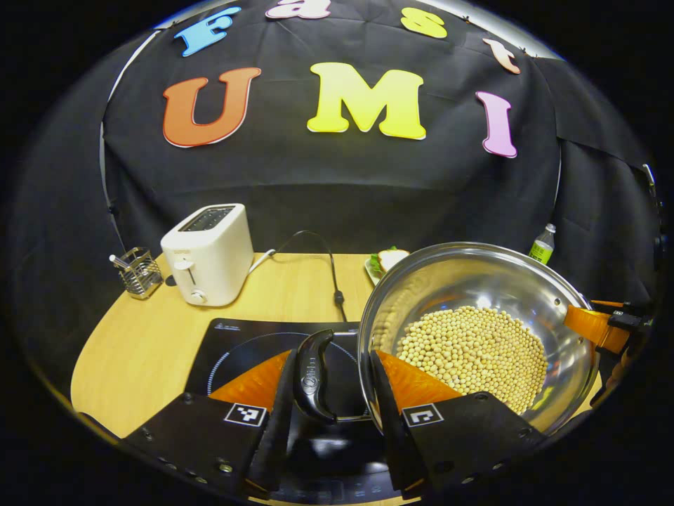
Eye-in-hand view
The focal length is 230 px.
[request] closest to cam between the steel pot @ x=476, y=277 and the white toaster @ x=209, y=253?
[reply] the steel pot
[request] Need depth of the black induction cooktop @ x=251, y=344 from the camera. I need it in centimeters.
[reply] roughly 26.1 cm
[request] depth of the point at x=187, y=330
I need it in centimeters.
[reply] roughly 30.5 cm
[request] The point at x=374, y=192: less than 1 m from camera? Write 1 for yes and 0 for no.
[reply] 1
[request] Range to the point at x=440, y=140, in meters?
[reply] roughly 0.541 m
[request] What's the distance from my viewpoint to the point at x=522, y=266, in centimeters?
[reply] roughly 19.2 cm
